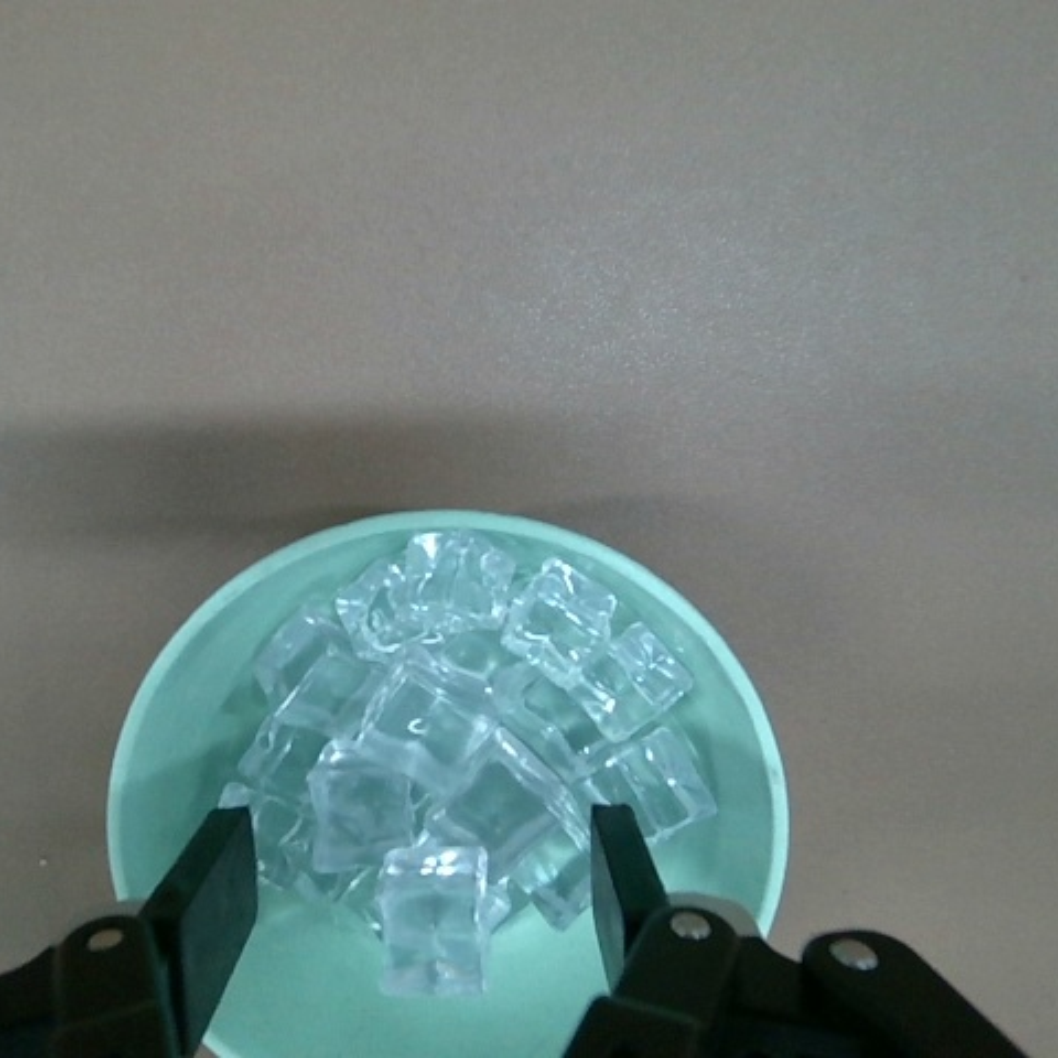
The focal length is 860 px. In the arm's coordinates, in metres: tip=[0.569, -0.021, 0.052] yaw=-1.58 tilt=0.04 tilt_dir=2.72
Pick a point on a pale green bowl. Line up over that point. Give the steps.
Pale green bowl: pixel (303, 997)
Spot straight below the gripper: (429, 779)
Offset right in the picture ≈ -0.029 m
Offset up in the picture ≈ -0.047 m
Picture right, in the arm's axes = (cos(yaw), sin(yaw)) = (cos(-1.58), sin(-1.58)) = (-0.009, -1.000)
Picture up, in the arm's axes = (-sin(yaw), cos(yaw)) = (1.000, -0.009)
Move = offset right × picture right + offset up × picture up = -0.029 × (-0.009, -1.000) + (-0.047) × (1.000, -0.009) = (-0.047, 0.029) m
Target = tip + move = (0.569, -0.021) + (-0.047, 0.029) = (0.522, 0.008) m
Distance to move = √((-0.047)² + 0.029²) = 0.055 m
Lined up before the move (within 0.02 m)? 0.055 ≥ 0.02, so no
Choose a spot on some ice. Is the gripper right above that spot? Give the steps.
Ice: pixel (430, 898)
Spot straight below the gripper: (429, 779)
Offset right in the picture ≈ 0.000 m
Offset up in the picture ≈ -0.025 m
Picture right, in the arm's axes = (cos(yaw), sin(yaw)) = (cos(-1.58), sin(-1.58)) = (-0.009, -1.000)
Picture up, in the arm's axes = (-sin(yaw), cos(yaw)) = (1.000, -0.009)
Move = offset right × picture right + offset up × picture up = 0.000 × (-0.009, -1.000) + (-0.025) × (1.000, -0.009) = (-0.025, 0.000) m
Target = tip + move = (0.569, -0.021) + (-0.025, 0.000) = (0.544, -0.021) m
Distance to move = √((-0.025)² + 0.000²) = 0.025 m
Lined up (within 0.02 m)? 0.025 ≥ 0.02, so no
